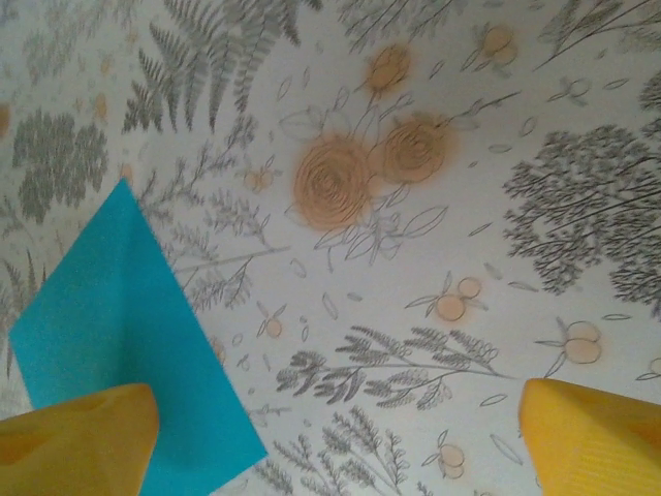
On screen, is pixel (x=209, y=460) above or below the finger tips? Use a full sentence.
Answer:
In the picture, pixel (x=209, y=460) is below the finger tips.
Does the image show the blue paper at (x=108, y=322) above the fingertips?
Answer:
Yep.
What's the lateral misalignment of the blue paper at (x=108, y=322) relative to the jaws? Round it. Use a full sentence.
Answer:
The left/right gap between the gripper fingers and the blue paper at (x=108, y=322) measures 6 inches to the left.
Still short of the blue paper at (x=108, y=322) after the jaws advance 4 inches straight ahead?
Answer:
yep
